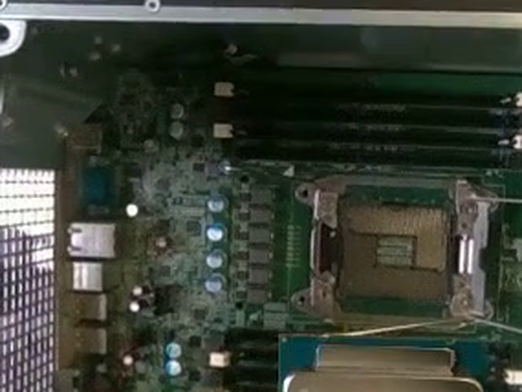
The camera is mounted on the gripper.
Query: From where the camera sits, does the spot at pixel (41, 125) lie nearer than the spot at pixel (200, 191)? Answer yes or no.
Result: Yes.
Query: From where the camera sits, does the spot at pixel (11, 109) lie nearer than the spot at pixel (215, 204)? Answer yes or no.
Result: Yes.
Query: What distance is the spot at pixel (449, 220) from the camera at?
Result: ~360 mm.
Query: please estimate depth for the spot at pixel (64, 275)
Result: ~364 mm.
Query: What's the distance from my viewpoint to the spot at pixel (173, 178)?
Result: ~386 mm.
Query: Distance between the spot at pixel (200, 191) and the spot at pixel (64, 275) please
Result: ~80 mm.
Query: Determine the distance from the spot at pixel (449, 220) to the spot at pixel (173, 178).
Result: ~145 mm.
